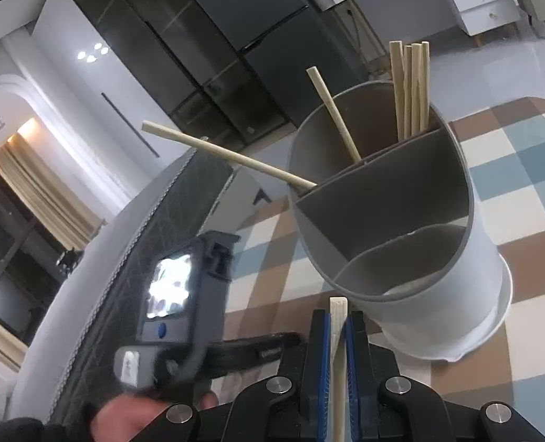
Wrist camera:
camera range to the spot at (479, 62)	122 cm
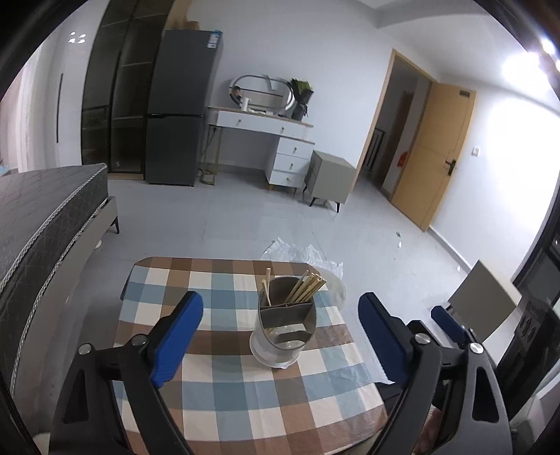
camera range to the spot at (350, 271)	135 cm
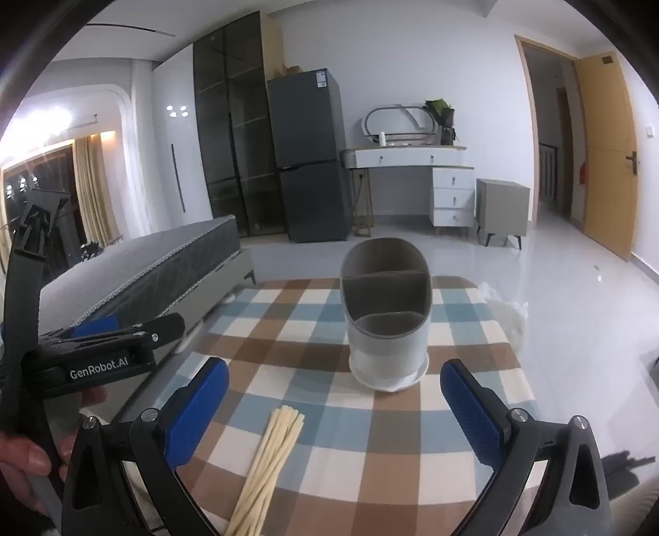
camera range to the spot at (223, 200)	212 cm
